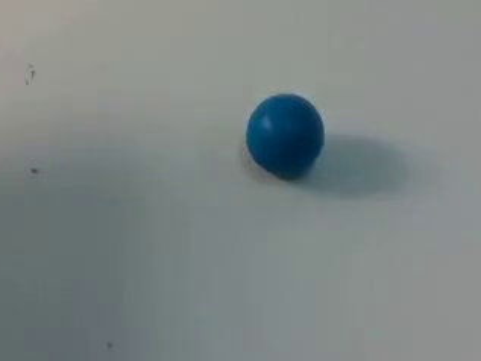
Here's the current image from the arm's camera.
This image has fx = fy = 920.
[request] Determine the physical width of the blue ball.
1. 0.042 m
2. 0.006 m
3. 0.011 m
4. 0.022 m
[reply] 1
